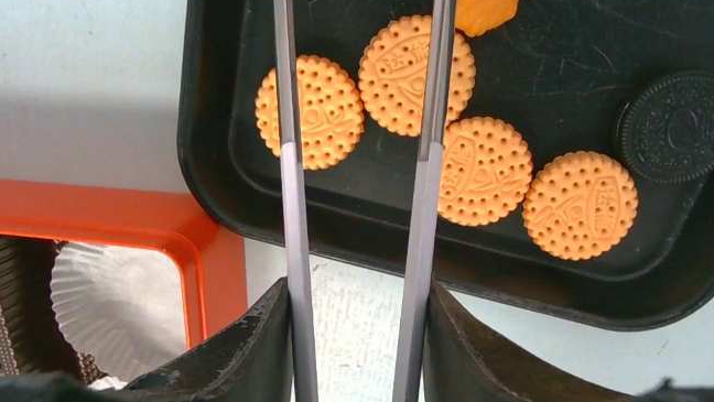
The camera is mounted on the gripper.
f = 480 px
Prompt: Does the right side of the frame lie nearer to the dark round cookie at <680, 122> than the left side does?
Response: Yes.

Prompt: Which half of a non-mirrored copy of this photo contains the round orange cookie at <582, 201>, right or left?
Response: Right.

